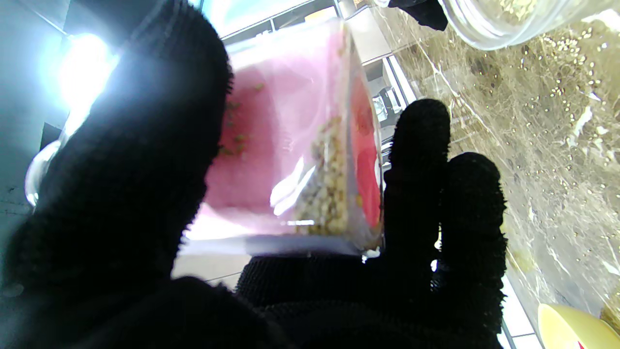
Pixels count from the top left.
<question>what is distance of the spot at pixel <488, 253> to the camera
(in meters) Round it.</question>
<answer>0.10 m.</answer>
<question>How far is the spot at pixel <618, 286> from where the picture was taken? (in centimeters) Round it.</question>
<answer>20 cm.</answer>
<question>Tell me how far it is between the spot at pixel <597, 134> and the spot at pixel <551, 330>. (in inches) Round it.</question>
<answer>8 in.</answer>
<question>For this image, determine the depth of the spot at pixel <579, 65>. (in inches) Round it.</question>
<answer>7 in.</answer>
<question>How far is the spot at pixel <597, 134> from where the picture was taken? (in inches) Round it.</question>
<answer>7 in.</answer>
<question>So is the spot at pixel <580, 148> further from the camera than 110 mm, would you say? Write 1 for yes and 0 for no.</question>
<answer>1</answer>
